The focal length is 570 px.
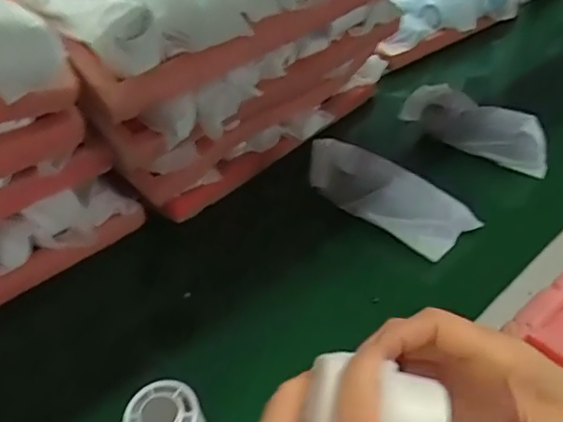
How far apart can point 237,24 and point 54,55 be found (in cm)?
17.8

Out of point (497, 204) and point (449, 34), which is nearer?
point (497, 204)

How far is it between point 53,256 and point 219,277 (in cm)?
22.5

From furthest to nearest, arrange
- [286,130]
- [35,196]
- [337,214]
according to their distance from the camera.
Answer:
[286,130]
[337,214]
[35,196]

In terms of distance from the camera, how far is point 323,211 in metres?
0.697

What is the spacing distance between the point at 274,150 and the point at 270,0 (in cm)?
20.9

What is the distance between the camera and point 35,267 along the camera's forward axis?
0.576m

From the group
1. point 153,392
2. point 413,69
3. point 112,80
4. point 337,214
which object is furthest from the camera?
point 413,69

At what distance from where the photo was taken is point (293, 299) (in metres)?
0.726

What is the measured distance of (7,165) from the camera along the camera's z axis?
1.669 feet

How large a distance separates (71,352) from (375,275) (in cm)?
38.2

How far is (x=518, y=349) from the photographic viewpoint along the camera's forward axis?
0.280m

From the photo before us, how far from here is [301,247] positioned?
0.715 m

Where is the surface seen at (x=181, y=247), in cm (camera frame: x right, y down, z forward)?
(-12.9, 4.7, 73.1)

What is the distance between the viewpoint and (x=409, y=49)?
106.8 cm

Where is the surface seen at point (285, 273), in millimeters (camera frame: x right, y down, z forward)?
(5, 81, 729)

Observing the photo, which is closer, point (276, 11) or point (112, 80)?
point (112, 80)

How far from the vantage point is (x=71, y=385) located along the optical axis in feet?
2.277

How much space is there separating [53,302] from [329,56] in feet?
1.517

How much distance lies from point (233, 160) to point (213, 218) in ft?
0.274

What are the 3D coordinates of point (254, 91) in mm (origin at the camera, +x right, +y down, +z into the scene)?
(-29, -129, 612)

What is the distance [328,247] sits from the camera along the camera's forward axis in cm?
69.8

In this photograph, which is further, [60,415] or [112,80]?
[60,415]
